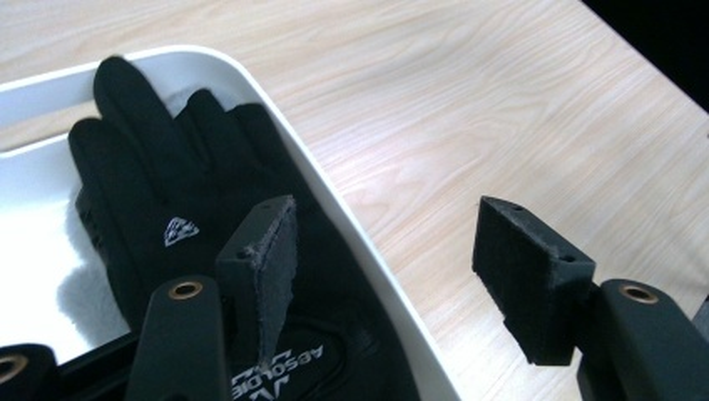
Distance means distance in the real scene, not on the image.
If I drew a straight line from the spot at (260, 214) to the spot at (101, 201), how long would it be? Tell me briefly. Roughly 12.0 centimeters in a straight line.
What is the true 3D distance from the spot at (76, 351) to the spot at (499, 266)? Tell me briefly. approx 24.1 centimeters
the spot at (550, 299) further from lens than the spot at (101, 201) no
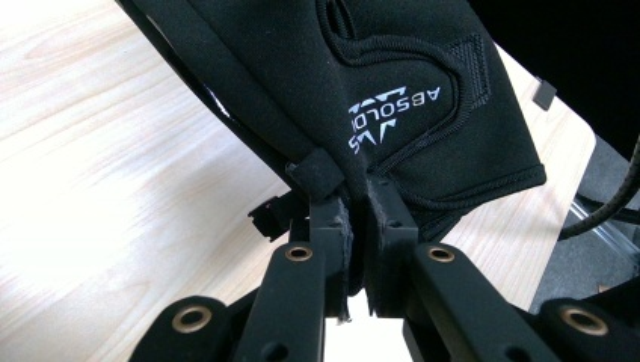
If I drew a straight line from the spot at (89, 73) to the spot at (566, 284), how long would it be? Tell me briefly. Roughly 141.8 centimeters in a straight line.
What is the true 3D distance from the spot at (516, 335) to the spot at (384, 139)? Tell me briefly. approx 7.1 centimeters
the spot at (384, 139) further from lens than the spot at (89, 73) no
